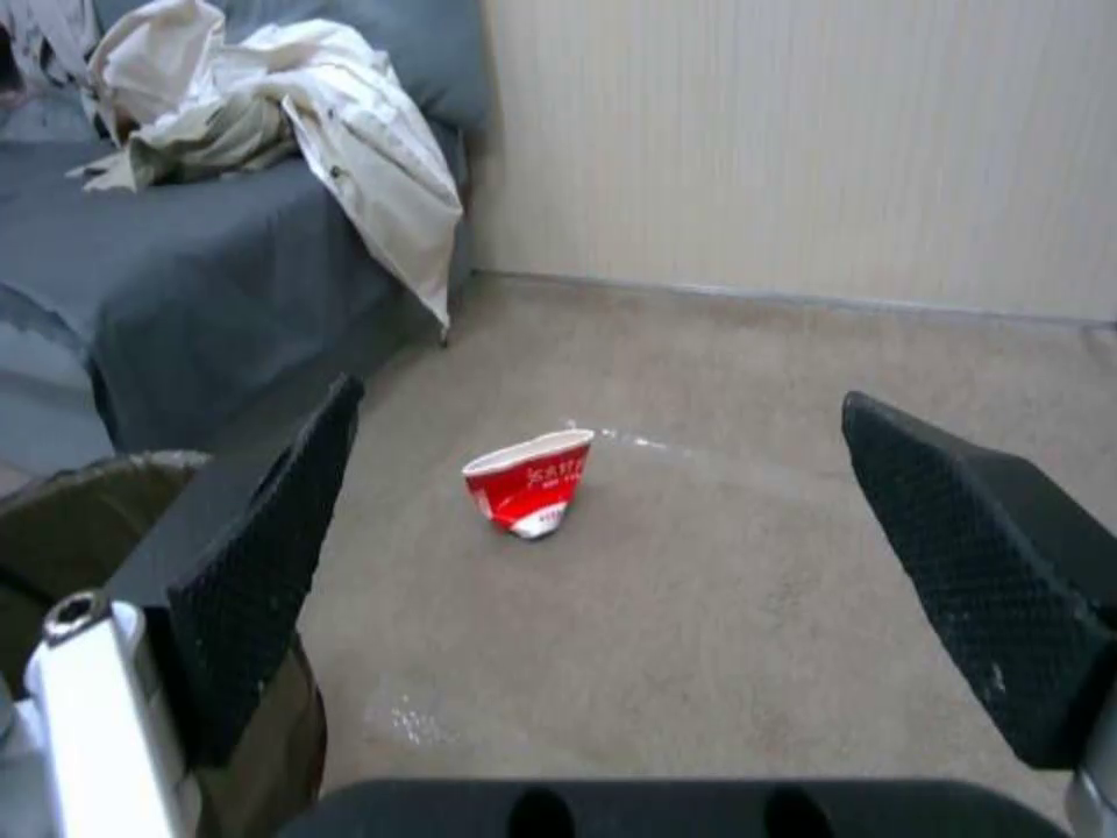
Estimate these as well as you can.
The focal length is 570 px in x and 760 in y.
If you measured the crumpled red-and-white paper cup with a tape, what would you get along its longest side?
About 13.3 cm.

Range to the crumpled red-and-white paper cup?
About 68.5 cm.

